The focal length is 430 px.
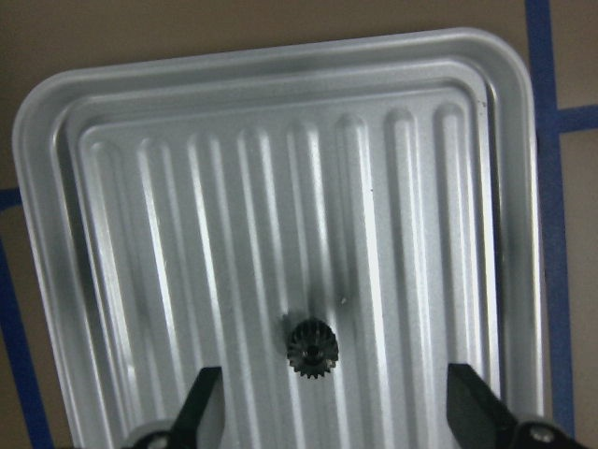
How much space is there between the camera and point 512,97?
0.574 feet

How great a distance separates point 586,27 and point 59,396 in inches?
10.76

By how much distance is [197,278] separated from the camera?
0.18 meters

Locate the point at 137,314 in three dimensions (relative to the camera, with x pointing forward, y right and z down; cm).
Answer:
(18.7, -7.0, 3.9)

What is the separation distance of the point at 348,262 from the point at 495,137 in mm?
80

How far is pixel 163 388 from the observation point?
192 millimetres

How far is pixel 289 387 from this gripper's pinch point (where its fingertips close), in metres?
0.04

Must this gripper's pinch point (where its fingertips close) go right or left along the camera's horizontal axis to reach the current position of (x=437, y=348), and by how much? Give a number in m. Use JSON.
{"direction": "right", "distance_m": 0.049}

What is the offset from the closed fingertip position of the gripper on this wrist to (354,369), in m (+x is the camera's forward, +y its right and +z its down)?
(0.032, 0.012, 0.006)

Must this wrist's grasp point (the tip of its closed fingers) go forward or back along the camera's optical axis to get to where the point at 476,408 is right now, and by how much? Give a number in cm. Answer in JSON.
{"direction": "back", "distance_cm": 3.8}

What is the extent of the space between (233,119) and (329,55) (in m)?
0.04

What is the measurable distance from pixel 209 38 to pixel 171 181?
0.194 ft

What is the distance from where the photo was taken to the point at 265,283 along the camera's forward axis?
18.6 cm

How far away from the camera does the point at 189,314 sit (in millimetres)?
187

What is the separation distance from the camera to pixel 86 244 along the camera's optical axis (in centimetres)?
18.1

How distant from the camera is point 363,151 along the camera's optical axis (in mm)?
179

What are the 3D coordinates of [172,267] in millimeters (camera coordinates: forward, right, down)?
(184, -54, 18)

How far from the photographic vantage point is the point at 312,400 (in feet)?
0.64

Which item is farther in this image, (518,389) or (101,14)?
(518,389)

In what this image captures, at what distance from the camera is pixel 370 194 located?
0.596 feet

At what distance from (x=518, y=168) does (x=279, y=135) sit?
0.325 ft

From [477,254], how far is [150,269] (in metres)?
0.14

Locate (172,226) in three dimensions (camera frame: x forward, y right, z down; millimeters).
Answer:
(182, -54, 1)
